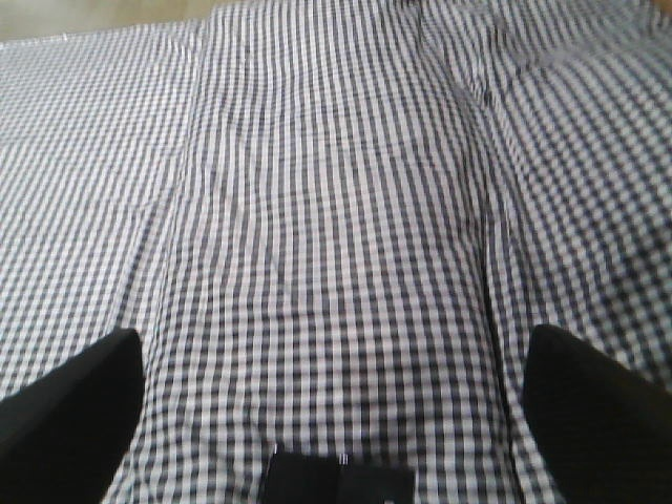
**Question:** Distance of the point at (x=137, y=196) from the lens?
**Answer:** The depth is 98.7 cm.

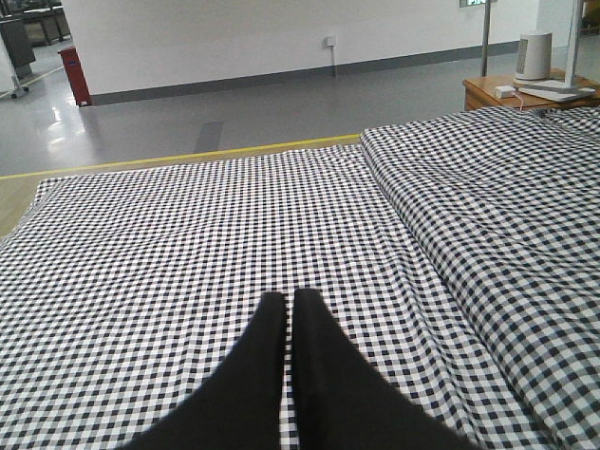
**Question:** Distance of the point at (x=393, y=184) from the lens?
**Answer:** The depth is 110.3 cm.

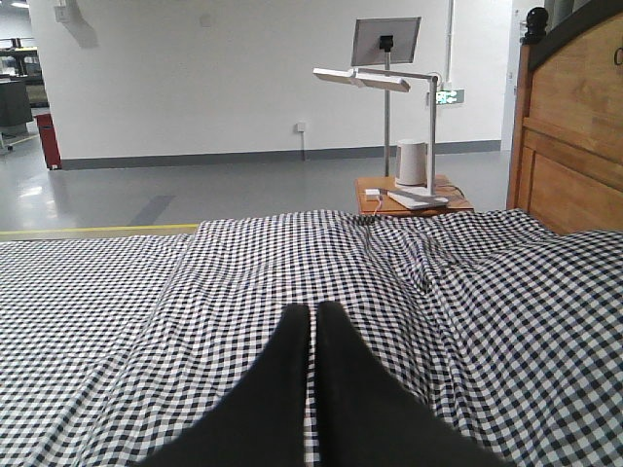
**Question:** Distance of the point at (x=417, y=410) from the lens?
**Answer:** The depth is 7.3 cm.

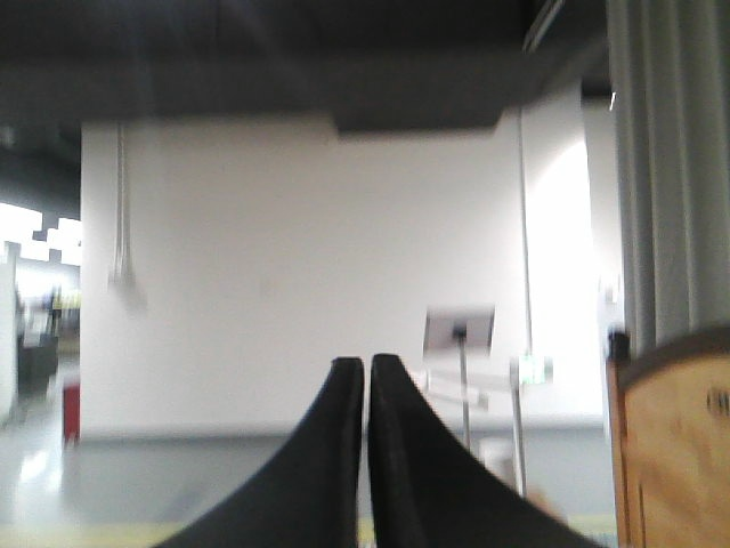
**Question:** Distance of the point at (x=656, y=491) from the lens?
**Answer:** The depth is 133.4 cm.

